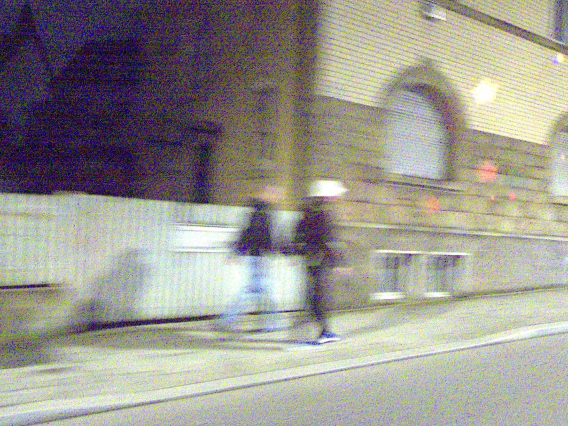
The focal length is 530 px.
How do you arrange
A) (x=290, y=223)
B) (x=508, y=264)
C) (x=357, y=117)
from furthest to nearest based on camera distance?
(x=508, y=264)
(x=357, y=117)
(x=290, y=223)

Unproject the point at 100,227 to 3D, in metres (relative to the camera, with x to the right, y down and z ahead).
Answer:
(-2.15, 0.17, 6.01)

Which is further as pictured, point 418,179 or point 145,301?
point 418,179

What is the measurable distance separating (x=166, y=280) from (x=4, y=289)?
1887 millimetres

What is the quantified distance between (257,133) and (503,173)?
4769mm

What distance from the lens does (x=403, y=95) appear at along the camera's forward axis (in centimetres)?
914

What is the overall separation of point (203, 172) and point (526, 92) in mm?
6710

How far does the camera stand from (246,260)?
5904 mm

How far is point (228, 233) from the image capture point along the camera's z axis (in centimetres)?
599

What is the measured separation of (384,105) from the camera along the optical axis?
339 inches

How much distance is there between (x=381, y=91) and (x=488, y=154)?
2.85 metres

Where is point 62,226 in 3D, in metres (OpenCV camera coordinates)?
(-2.47, 0.14, 5.70)

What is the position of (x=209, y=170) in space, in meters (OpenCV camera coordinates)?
(-1.52, -0.82, 10.62)

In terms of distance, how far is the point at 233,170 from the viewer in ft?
32.3

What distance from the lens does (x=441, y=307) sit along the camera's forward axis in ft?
26.4

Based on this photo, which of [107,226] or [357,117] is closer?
[107,226]

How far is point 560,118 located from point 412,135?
13.7 feet

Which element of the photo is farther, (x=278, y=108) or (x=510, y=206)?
(x=510, y=206)

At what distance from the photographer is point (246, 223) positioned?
589 centimetres

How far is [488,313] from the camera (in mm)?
7609

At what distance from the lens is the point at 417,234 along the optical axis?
29.4 feet

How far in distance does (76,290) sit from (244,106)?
491 cm

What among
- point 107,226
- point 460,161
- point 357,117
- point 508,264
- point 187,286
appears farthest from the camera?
point 508,264
